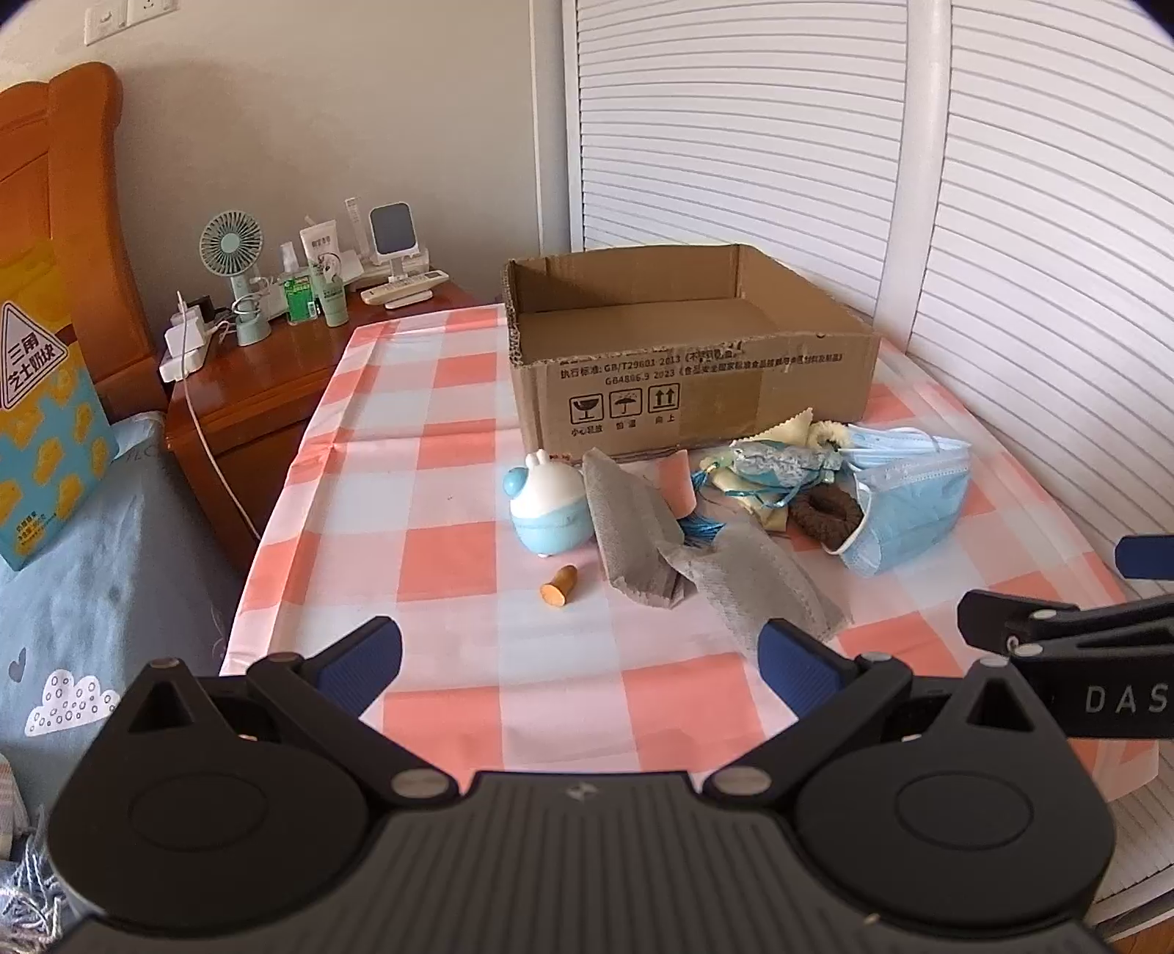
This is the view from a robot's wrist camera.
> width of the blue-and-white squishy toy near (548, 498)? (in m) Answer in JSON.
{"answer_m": 0.039}
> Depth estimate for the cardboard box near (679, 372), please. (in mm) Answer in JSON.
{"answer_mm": 320}
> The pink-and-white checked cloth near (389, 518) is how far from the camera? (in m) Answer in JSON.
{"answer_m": 0.325}
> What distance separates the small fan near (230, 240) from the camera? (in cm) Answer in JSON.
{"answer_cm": 62.4}
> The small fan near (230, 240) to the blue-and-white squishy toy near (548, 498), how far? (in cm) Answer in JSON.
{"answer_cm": 72.0}
